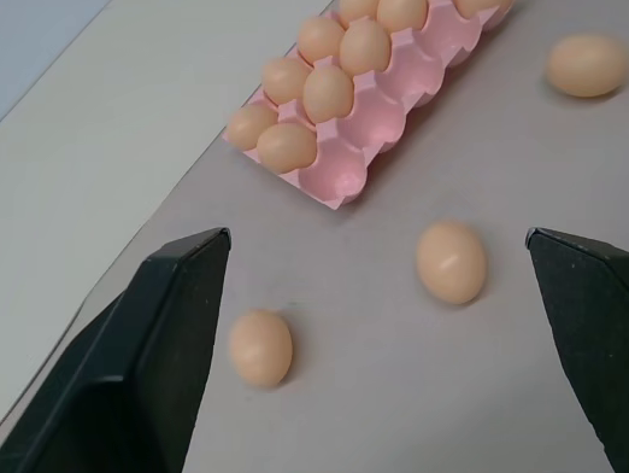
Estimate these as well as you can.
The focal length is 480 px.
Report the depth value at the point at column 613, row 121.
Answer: Roughly 27.8 cm.
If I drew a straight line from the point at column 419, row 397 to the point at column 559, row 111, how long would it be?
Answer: Roughly 20.1 cm.
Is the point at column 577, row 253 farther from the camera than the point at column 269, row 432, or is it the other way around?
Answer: The point at column 269, row 432.
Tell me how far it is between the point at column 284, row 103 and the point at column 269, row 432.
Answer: Roughly 23.6 cm.
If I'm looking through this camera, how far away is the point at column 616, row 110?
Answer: Roughly 28.1 cm.
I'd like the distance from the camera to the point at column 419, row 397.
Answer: Roughly 25.8 cm.
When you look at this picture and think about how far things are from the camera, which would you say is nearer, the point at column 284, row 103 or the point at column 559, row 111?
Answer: The point at column 559, row 111.
